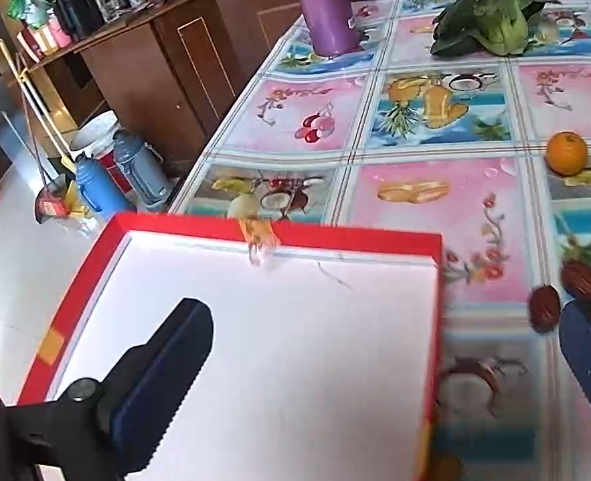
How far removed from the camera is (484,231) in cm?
25.1

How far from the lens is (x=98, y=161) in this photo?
5.241ft

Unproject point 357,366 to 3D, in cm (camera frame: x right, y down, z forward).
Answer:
(3.2, 7.0, 22.0)

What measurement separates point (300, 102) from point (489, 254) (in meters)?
0.274

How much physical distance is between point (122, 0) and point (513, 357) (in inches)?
70.91

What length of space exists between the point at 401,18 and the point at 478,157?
32.0 centimetres

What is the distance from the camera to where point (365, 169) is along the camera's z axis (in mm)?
326

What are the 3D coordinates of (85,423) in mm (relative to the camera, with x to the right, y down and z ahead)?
(-42, 36, 67)

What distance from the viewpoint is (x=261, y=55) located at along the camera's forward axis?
1411 mm

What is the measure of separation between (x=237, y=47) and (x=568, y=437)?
1537 mm

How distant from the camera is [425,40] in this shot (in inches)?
17.33

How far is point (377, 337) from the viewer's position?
0.228 m

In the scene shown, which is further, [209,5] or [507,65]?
[209,5]

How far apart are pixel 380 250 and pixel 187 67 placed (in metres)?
1.379

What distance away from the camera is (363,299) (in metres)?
0.246

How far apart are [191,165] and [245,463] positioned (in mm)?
1647

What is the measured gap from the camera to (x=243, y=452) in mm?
205

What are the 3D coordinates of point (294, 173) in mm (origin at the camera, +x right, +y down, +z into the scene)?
(-1, -57, 352)

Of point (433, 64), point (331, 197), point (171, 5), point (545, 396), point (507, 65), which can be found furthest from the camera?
point (171, 5)

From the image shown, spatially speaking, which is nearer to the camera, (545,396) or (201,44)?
(545,396)

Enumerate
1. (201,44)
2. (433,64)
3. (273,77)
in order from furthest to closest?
(201,44)
(273,77)
(433,64)

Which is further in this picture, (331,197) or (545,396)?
(331,197)

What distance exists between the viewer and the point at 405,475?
0.569 ft
